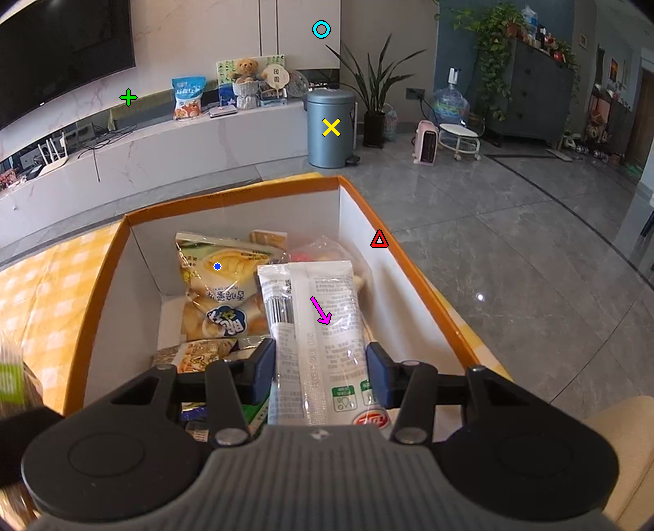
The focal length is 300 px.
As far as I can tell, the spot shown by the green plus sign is 119.7cm from the camera.
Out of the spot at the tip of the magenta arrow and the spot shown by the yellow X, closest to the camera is the spot at the tip of the magenta arrow.
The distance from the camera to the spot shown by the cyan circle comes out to 132.8cm.
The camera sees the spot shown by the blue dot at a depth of 24.8cm.
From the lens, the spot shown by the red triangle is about 20.9cm away.
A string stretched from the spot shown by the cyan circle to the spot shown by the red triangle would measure 177.8cm.
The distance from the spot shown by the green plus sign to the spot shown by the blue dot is 165.9cm.
